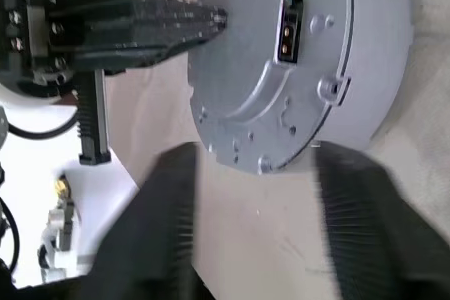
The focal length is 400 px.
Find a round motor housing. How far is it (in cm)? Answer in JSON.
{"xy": [375, 27], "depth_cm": 10.8}
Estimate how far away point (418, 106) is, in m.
0.116
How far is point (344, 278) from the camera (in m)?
0.077
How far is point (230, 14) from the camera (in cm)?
14.0
